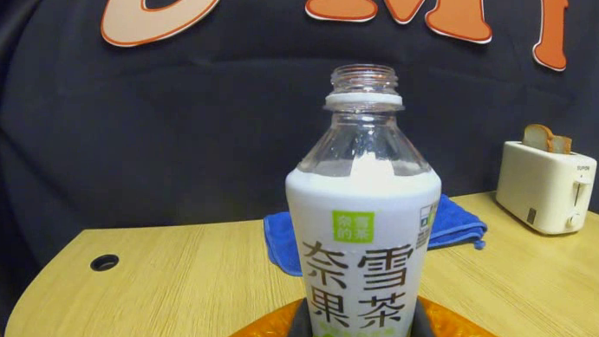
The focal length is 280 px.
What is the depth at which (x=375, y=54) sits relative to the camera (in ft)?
1.51

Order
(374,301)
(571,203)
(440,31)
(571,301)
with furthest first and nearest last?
(440,31) → (571,203) → (571,301) → (374,301)

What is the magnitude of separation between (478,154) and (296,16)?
52.7cm

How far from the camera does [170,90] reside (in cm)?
42.2

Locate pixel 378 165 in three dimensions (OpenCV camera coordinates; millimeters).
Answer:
(27, -1, 93)

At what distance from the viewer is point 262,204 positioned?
20.28 inches

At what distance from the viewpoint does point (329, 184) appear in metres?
0.09

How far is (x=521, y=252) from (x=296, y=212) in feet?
1.48

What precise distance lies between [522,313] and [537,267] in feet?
0.41

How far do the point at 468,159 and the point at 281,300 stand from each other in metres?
0.53

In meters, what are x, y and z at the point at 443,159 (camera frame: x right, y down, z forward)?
(0.312, -0.026, 0.548)

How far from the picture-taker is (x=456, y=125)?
526 millimetres

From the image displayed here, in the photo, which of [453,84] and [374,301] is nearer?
[374,301]

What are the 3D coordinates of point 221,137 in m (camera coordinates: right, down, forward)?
(-0.136, -0.061, 0.465)

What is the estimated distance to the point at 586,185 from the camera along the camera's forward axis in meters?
0.29

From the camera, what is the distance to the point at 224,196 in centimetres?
49.8

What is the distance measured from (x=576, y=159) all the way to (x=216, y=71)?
635mm

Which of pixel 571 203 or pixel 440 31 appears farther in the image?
pixel 440 31

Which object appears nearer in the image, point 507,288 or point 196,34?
point 507,288

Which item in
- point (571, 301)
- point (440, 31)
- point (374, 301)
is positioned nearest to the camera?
point (374, 301)

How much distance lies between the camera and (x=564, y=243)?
1.062 feet

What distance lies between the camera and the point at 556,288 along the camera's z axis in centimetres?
23.2

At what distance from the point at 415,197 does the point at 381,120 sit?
3.8 cm
